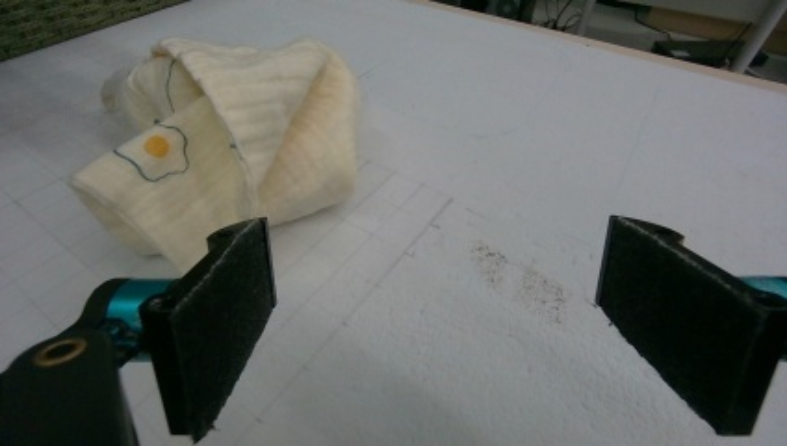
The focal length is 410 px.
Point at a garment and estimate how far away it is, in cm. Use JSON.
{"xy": [260, 112], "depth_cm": 16.7}
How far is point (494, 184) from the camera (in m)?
0.234
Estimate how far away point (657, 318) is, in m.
0.080
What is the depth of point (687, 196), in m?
0.229
